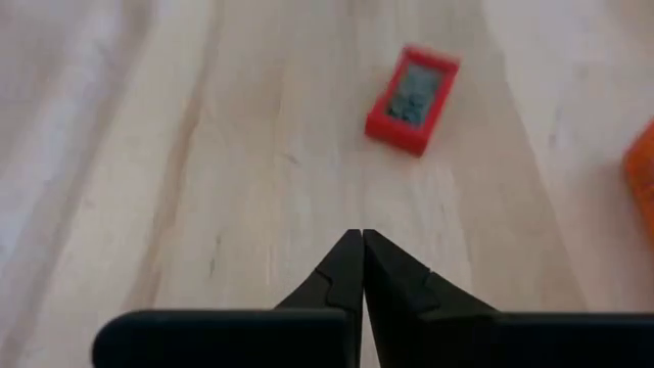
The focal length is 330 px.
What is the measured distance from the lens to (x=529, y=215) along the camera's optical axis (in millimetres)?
179

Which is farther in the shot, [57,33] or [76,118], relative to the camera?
[57,33]

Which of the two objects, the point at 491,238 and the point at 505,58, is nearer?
the point at 491,238

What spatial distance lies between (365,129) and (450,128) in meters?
0.055

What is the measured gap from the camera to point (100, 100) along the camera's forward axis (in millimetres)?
199

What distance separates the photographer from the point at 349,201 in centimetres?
18.2

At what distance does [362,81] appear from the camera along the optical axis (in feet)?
0.692

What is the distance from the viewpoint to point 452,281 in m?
0.160

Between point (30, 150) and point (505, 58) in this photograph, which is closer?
point (30, 150)

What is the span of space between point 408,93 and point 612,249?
13.4cm

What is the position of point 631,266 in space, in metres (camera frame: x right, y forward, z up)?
(0.152, 0.165, -0.040)

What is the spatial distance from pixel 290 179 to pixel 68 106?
5.52 inches

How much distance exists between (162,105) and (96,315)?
4.71 inches

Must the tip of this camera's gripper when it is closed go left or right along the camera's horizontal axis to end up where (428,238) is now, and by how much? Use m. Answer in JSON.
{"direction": "right", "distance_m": 0.042}

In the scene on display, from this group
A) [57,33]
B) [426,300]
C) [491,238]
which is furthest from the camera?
[57,33]

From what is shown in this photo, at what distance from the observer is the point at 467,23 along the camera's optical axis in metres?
0.236

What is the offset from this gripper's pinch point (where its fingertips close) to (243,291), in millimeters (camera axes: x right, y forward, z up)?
(-50, 48, -32)

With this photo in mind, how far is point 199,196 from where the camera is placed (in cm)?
18.3

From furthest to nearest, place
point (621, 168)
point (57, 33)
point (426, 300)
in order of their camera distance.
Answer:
point (57, 33) → point (621, 168) → point (426, 300)

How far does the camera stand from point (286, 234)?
17.2 cm

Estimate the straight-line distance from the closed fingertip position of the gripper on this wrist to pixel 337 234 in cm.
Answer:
6.4

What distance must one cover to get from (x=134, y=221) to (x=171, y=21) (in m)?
0.143

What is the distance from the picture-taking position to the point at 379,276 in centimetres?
8.0

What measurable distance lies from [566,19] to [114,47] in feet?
1.035

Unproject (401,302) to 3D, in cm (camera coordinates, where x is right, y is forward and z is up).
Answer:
(1.5, 6.5, -2.3)

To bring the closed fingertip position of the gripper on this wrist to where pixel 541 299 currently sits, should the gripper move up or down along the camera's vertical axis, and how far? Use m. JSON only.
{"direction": "down", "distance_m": 0.035}

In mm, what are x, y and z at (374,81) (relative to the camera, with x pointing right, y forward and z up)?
(30, 211, 66)
